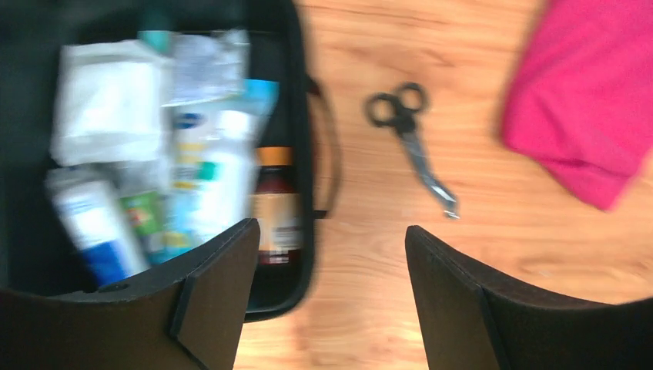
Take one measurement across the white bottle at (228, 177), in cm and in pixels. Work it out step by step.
Actual size ~ 5.0 cm
Endpoints: (198, 173), (255, 182)
Apparent size = sqrt((255 - 198)**2 + (182 - 173)**2) = 58 px
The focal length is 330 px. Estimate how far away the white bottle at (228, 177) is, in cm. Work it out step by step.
Distance from the camera = focal length * actual size / apparent size = 330 * 5.0 / 58 = 28.4 cm
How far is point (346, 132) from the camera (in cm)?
33.2
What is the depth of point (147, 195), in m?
0.28
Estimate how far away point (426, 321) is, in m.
0.12
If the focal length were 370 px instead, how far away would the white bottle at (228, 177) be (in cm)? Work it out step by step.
Distance from the camera = focal length * actual size / apparent size = 370 * 5.0 / 58 = 31.9 cm
